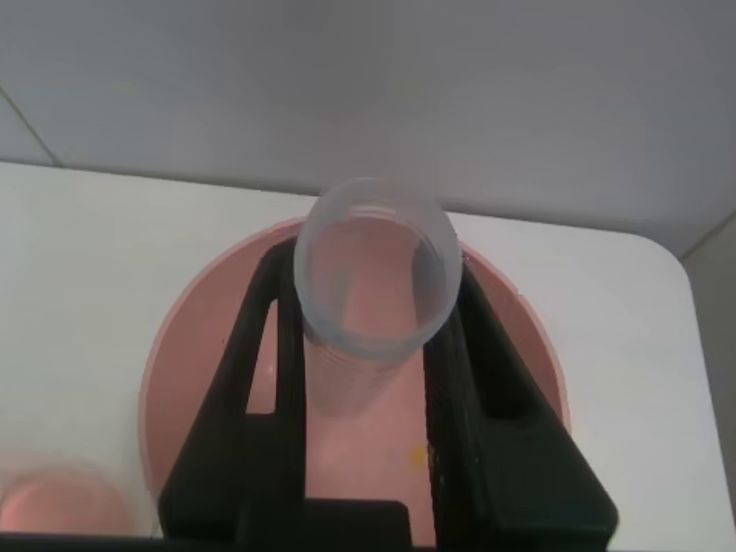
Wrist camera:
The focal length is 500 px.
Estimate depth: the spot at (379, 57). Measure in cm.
21.6 cm
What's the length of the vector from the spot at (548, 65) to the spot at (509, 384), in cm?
17.1 cm
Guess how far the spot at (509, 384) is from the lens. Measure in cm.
8.7 cm
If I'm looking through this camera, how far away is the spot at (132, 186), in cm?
30.6 cm
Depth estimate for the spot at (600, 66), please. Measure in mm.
212 mm
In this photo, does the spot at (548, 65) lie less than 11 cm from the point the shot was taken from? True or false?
False
